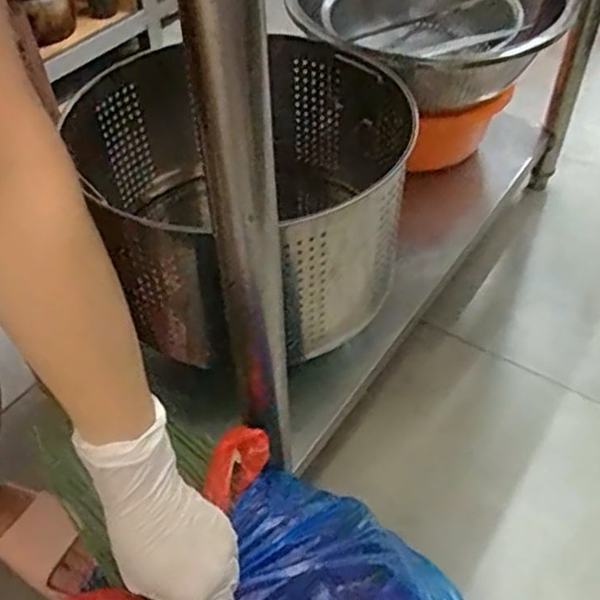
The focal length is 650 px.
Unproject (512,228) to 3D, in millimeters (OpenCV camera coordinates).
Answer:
(404, -135, 1252)

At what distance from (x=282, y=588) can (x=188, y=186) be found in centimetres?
54.5

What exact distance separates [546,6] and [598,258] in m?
0.452

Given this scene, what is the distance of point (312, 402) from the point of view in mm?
909

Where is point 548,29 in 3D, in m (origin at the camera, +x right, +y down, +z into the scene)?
(0.389, -0.424, 1.036)

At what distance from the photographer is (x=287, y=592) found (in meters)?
0.507

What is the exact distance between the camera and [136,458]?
392mm

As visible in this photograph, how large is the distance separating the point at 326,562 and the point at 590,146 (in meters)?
1.227

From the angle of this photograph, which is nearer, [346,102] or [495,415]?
[346,102]

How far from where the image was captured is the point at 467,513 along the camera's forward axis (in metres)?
0.863

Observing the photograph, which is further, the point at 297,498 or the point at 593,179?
the point at 593,179

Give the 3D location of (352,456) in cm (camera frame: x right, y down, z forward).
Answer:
(7.4, 22.2, 92.3)

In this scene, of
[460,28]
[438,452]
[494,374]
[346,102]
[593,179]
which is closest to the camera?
[346,102]

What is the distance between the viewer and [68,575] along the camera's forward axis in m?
0.800

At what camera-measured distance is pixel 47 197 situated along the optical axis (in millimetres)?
313

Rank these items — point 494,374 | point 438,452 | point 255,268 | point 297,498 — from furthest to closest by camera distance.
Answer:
point 494,374
point 438,452
point 297,498
point 255,268

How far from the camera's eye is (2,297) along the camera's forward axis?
13.38 inches

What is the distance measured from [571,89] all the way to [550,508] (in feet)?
2.588

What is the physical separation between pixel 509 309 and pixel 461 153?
0.295m

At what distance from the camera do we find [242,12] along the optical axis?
34.6cm

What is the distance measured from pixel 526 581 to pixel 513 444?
19.9 centimetres

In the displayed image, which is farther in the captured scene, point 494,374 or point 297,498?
point 494,374

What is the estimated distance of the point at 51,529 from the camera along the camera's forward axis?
82.3cm
